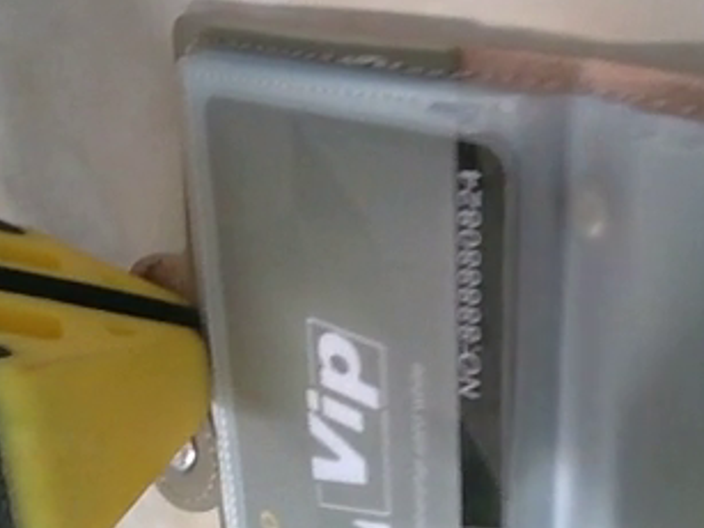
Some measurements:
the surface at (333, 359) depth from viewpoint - 4.9 inches
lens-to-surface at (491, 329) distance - 4.0 inches
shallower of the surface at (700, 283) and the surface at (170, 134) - the surface at (700, 283)
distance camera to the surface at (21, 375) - 4.6 inches
